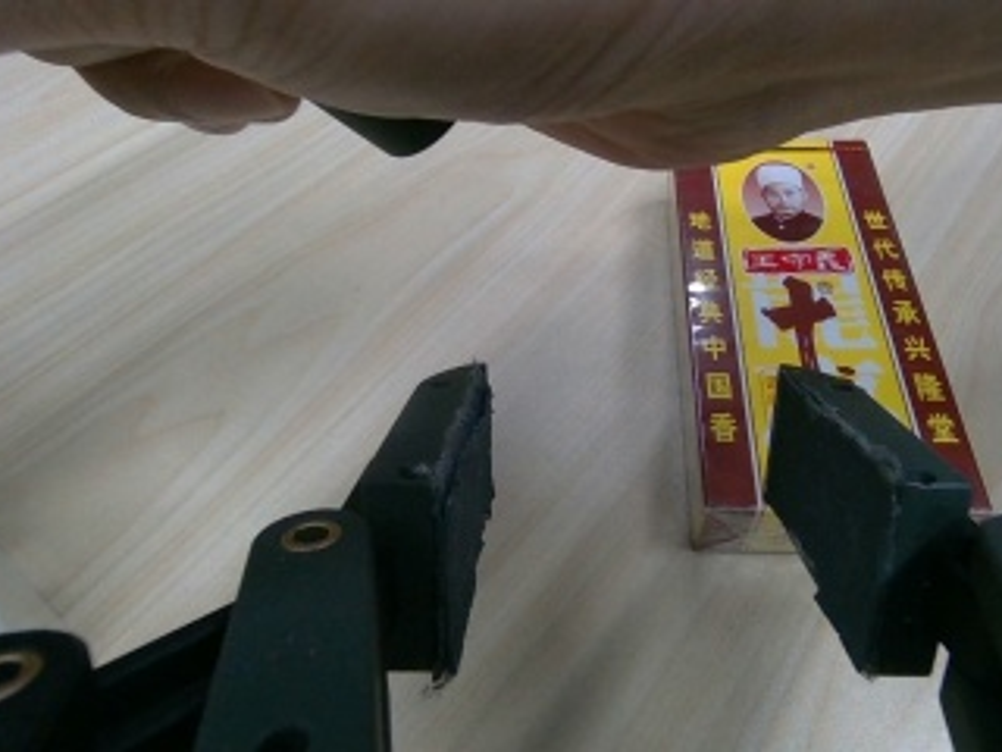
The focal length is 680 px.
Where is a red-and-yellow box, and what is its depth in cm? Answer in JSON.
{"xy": [796, 280], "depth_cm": 17.1}
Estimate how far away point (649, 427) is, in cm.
17.8
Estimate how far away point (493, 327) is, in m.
0.198
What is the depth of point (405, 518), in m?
0.073
